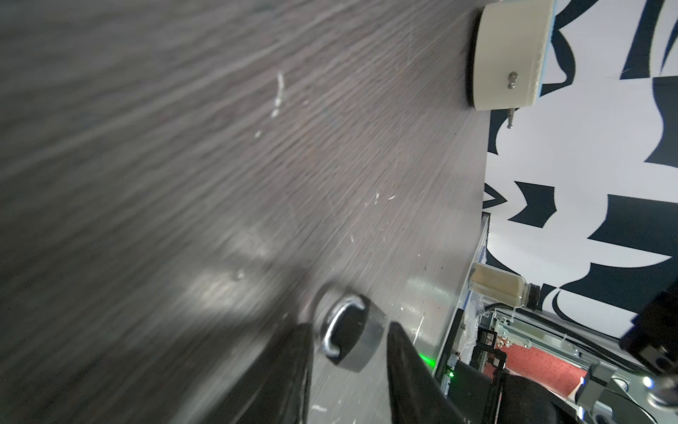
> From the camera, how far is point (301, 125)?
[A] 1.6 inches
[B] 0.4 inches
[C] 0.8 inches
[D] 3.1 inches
[D] 3.1 inches
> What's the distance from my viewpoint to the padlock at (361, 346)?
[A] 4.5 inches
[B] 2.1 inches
[A] 4.5 inches
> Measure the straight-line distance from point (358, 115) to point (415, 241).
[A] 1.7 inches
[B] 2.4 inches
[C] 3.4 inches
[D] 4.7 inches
[D] 4.7 inches
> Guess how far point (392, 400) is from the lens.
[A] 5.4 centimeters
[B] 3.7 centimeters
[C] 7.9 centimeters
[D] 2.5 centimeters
[C] 7.9 centimeters
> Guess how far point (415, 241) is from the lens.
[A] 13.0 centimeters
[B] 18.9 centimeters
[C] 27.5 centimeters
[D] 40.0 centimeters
[B] 18.9 centimeters
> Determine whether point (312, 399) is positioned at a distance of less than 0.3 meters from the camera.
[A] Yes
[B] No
[A] Yes
